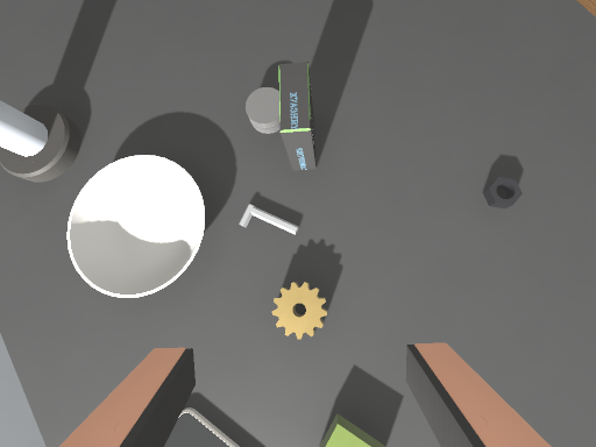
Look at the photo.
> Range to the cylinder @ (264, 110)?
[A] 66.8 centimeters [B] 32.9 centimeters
[B]
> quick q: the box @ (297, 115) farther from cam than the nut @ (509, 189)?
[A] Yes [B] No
[B]
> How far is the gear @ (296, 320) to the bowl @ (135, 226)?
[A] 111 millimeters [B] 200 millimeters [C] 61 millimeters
[B]
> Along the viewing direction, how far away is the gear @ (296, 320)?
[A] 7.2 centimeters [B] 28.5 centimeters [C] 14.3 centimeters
[B]
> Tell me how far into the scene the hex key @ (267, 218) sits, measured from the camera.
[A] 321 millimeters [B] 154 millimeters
[A]
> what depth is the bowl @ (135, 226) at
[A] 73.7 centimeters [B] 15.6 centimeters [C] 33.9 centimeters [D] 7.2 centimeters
[C]
